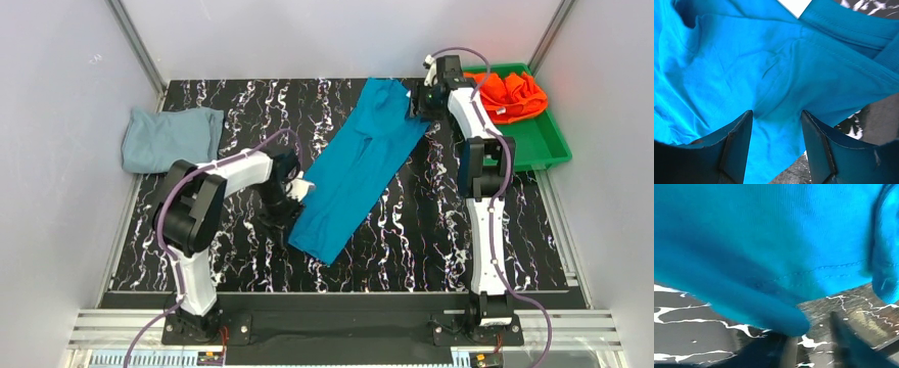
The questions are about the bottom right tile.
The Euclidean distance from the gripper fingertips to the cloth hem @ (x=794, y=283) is 3.6 cm.
